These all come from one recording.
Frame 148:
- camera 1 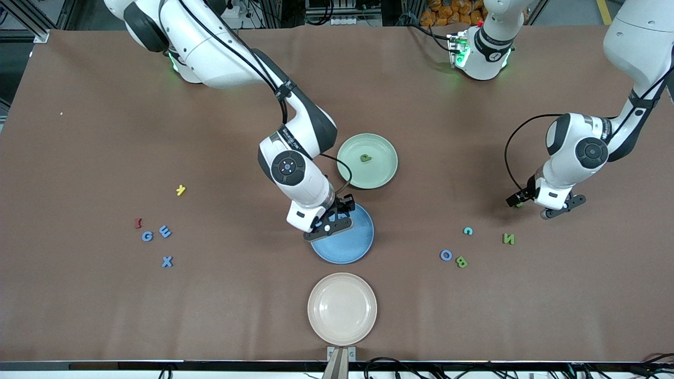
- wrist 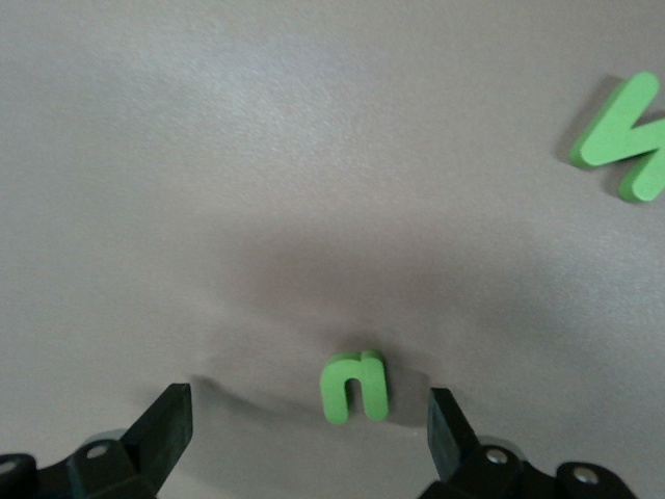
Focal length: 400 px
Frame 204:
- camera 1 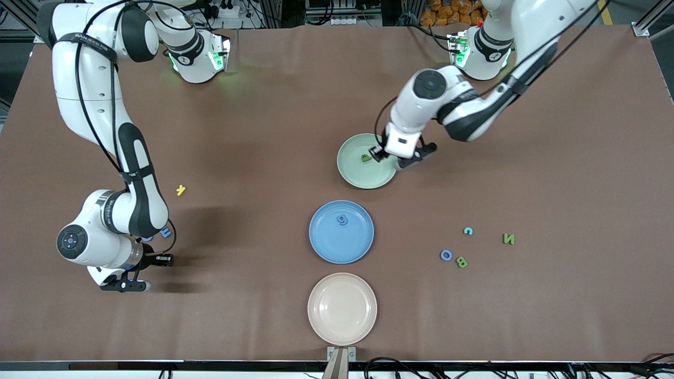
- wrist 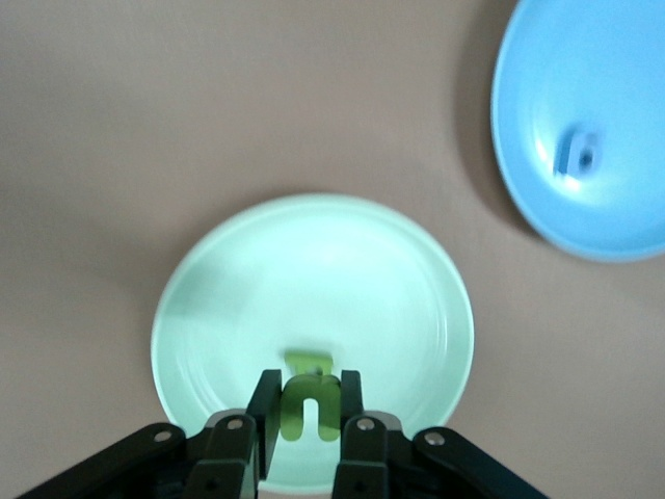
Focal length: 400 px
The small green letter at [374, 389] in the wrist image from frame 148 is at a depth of 14.3 centimeters.
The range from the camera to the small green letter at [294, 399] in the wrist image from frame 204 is 15.1 centimeters.
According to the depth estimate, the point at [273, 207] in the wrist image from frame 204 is 22.3 centimeters from the camera.
